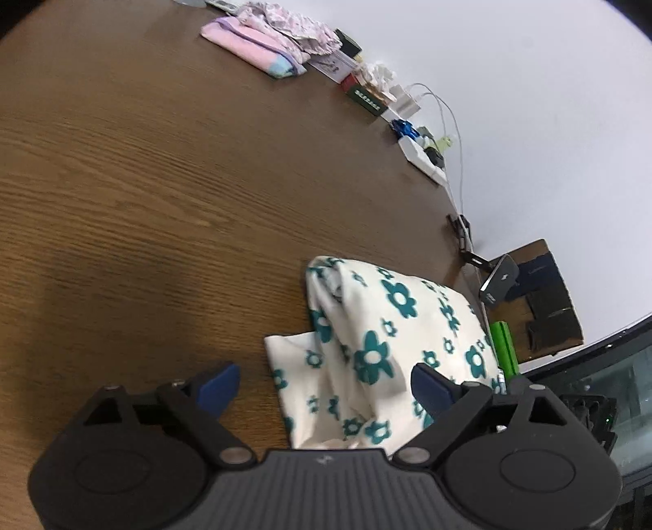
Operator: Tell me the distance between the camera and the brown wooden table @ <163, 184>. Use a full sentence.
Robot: The brown wooden table @ <163, 184> sits 174 mm from the camera.
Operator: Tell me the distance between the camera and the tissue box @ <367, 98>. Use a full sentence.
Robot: The tissue box @ <367, 98> sits 533 mm from the camera.
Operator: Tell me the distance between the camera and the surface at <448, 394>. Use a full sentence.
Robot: The surface at <448, 394> sits 100 mm from the camera.
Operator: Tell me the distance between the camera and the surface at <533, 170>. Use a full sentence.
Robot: The surface at <533, 170> sits 769 mm from the camera.
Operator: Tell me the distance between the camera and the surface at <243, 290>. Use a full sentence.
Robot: The surface at <243, 290> sits 189 mm from the camera.
